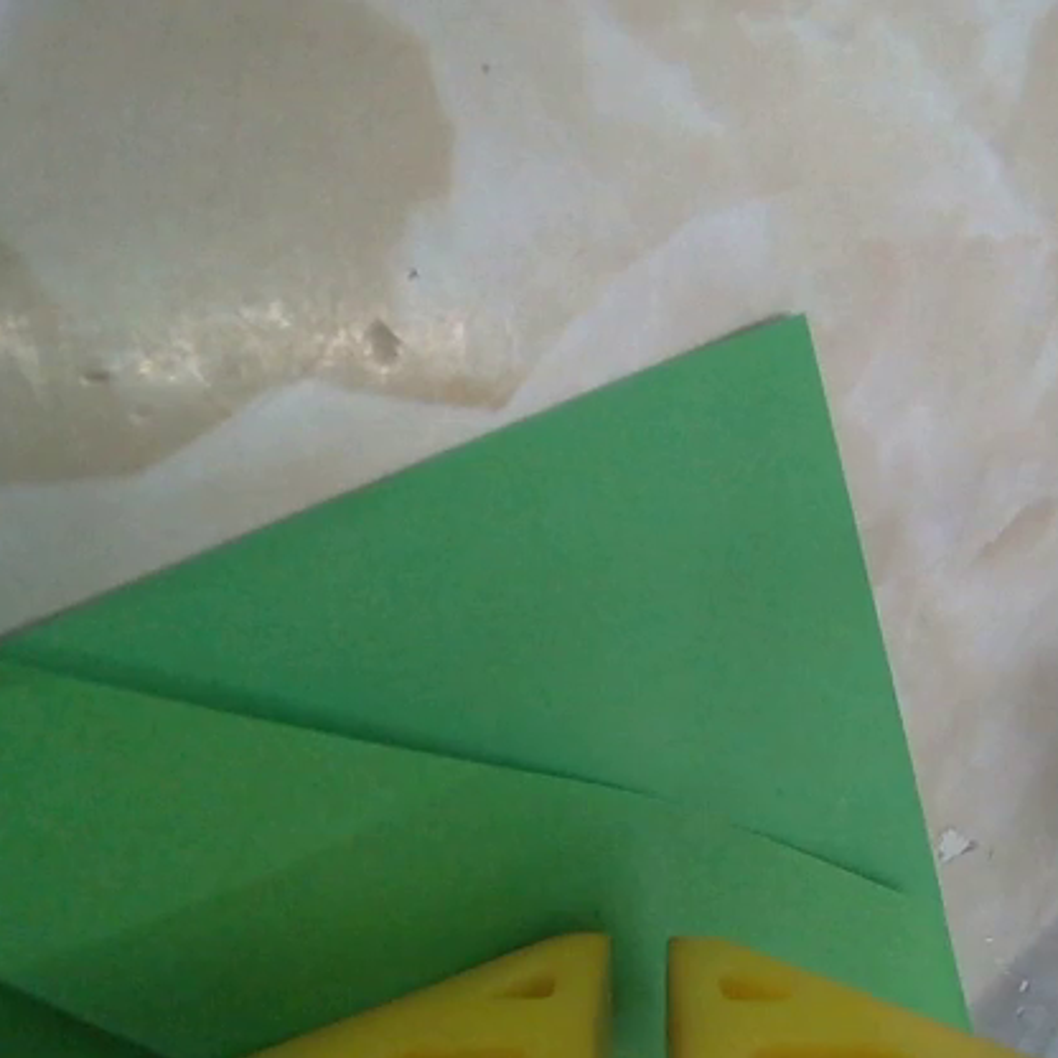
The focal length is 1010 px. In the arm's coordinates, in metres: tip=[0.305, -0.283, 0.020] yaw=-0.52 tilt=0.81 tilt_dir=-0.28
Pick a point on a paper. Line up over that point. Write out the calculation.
Paper: pixel (548, 637)
Spot straight below the gripper: (620, 971)
Gap right in the picture ~ -0.007 m
Gap up in the picture ~ 0.035 m
Picture right, in the arm's axes = (cos(yaw), sin(yaw)) = (cos(-0.52), sin(-0.52)) = (0.868, -0.497)
Picture up, in the arm's axes = (-sin(yaw), cos(yaw)) = (0.497, 0.868)
Move = gap right * picture right + gap up * picture up = -0.007 * (0.868, -0.497) + 0.035 * (0.497, 0.868) = (0.011, 0.034) m
Target = tip + move = (0.305, -0.283) + (0.011, 0.034) = (0.316, -0.249) m
Length of the move = sqrt(0.011**2 + 0.034**2) = 0.036 m
Lined up already (within 0.02 m)? 0.036 >= 0.02, so no
